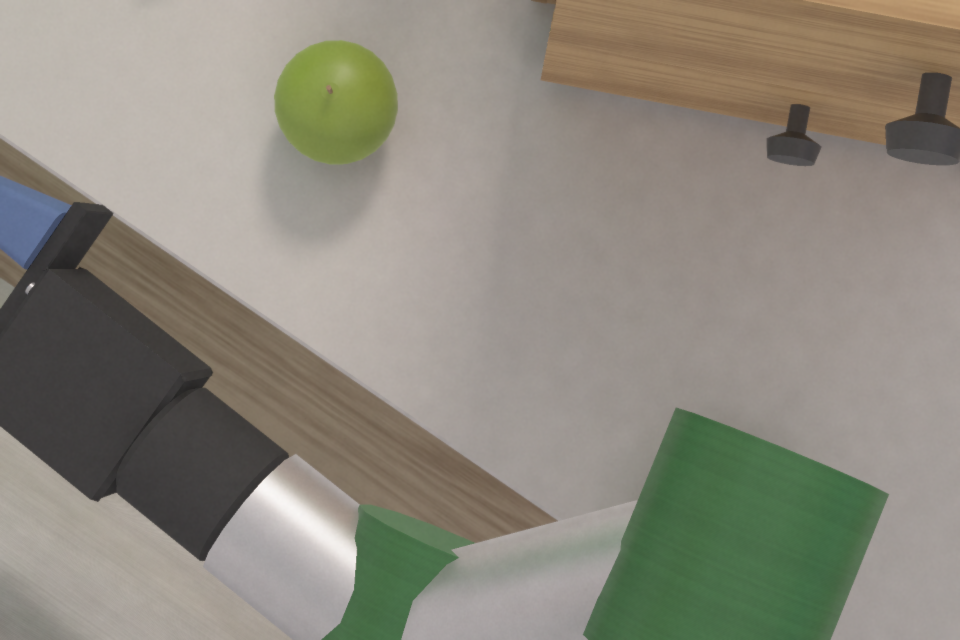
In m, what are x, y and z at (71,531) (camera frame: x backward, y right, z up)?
(-0.783, -0.215, -0.111)

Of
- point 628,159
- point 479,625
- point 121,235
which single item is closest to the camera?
point 479,625

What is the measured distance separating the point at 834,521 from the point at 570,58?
387 mm

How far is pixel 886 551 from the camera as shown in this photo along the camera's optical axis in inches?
31.81

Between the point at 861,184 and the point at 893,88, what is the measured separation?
29.1cm

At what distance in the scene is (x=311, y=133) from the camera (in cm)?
76.5

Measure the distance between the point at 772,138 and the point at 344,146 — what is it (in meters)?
0.218

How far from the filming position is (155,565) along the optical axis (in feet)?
2.717

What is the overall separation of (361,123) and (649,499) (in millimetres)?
387

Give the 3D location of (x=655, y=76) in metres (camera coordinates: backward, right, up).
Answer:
(-0.745, 0.088, 0.122)

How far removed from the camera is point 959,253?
0.815m

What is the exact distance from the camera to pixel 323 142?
0.767 metres

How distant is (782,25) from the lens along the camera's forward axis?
1.567 ft

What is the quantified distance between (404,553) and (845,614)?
40.1 centimetres

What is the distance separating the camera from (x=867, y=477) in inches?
31.87

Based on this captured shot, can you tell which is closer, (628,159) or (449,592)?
(449,592)

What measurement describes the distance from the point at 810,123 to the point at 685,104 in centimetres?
6.6

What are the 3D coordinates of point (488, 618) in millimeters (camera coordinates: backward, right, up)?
(-458, 3, -92)

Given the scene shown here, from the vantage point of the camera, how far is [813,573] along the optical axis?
404 mm

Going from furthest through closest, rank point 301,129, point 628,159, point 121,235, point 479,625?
point 121,235
point 628,159
point 301,129
point 479,625

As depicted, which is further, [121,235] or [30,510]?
[121,235]

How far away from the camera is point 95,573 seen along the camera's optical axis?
73.9 cm

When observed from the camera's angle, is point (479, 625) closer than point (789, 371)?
Yes
